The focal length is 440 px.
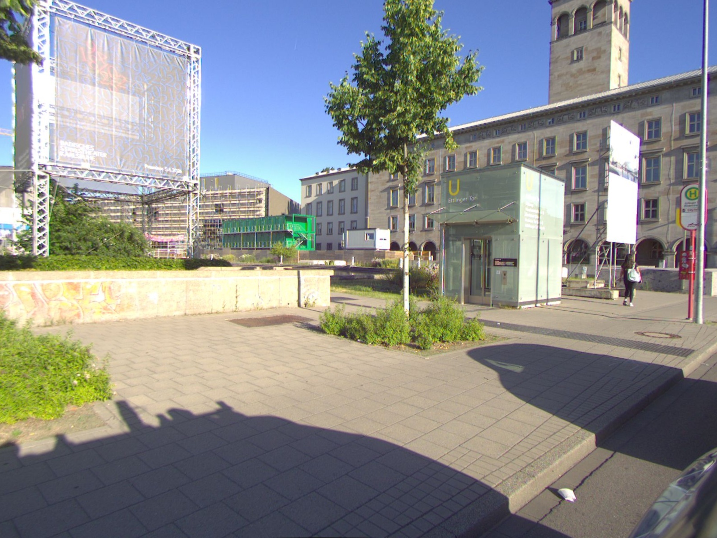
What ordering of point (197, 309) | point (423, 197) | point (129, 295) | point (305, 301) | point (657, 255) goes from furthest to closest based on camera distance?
point (423, 197) > point (657, 255) > point (305, 301) > point (197, 309) > point (129, 295)

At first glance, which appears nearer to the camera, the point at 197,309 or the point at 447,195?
the point at 197,309

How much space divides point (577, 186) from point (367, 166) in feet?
176

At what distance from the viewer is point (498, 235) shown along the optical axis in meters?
14.1

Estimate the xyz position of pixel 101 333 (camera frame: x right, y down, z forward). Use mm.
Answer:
(-4111, 988, 6849)

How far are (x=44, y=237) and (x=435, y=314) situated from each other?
1193 centimetres

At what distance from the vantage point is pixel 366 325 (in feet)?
24.7

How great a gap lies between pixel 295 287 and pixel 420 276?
939 centimetres

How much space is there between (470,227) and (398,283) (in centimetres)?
541

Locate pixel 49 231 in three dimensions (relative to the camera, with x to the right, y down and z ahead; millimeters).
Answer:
(-10296, -1202, 14128)

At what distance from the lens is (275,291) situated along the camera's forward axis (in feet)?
35.6

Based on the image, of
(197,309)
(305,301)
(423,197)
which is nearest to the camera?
(197,309)

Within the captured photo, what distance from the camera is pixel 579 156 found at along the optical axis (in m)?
55.1

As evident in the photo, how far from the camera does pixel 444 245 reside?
1527 cm

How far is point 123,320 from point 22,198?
1220cm

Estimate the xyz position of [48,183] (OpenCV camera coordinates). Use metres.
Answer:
(-10.79, -2.87, 14.74)

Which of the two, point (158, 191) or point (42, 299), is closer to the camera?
point (42, 299)

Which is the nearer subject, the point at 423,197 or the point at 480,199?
the point at 480,199

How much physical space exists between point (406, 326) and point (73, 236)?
455 inches

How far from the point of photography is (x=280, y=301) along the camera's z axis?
1099 centimetres

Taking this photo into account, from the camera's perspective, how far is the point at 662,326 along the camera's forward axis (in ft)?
33.6

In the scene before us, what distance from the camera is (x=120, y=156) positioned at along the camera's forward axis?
14.2 m

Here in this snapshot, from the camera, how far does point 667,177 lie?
49.1 meters
